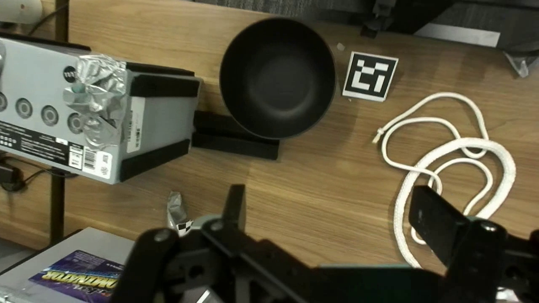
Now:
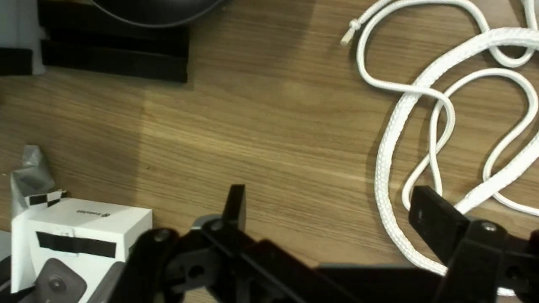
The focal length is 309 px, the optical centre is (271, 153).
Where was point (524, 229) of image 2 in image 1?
hidden
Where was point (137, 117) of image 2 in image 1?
[244, 177]
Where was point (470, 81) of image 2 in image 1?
[450, 164]
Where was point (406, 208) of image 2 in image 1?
[414, 240]
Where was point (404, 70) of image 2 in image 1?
[410, 156]
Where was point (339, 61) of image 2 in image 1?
[370, 149]
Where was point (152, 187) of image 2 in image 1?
[249, 220]
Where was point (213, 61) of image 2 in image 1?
[294, 147]
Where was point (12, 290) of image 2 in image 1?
hidden
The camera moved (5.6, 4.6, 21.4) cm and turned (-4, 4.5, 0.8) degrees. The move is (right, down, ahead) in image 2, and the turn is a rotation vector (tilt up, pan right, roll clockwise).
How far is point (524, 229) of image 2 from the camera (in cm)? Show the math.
In image 1: hidden, so can't triangulate
Depth ≈ 31.6 cm
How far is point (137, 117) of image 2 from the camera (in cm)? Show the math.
In image 1: (244, 177)
Lens distortion: small
Without the rotation = (244, 177) rotated by (4, -4.5, -0.8) degrees = (220, 156)
Parallax in x = 220 - 137 = 83 px
Pixels from centre = 220 - 271 = -51 px
Depth = (focal length * move right - pixels from centre * move ahead) / parallax = (309 * 5.6 - (-51) * 21.4) / 83 = (1730.4 - (-1091.4)) / 83 = 2821.8 / 83 = 34.0 cm
